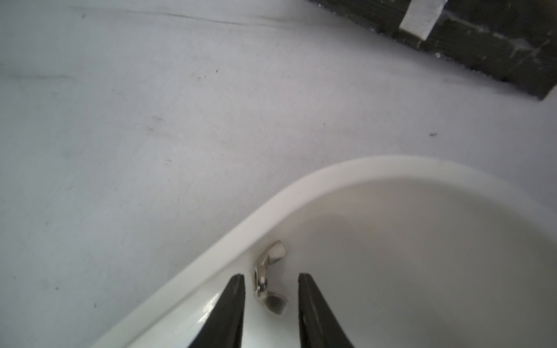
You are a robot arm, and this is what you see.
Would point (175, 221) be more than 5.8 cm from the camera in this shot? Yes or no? yes
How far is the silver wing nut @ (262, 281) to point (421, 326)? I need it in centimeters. about 8.7 cm
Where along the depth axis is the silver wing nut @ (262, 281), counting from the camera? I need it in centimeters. about 10.5 cm
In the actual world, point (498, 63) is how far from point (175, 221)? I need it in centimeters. about 20.2 cm
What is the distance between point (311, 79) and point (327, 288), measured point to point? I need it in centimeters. about 11.5 cm
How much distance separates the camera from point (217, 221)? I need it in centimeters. about 11.6 cm
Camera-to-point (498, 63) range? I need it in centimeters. about 10.8 cm
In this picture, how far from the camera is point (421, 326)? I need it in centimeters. about 10.2 cm
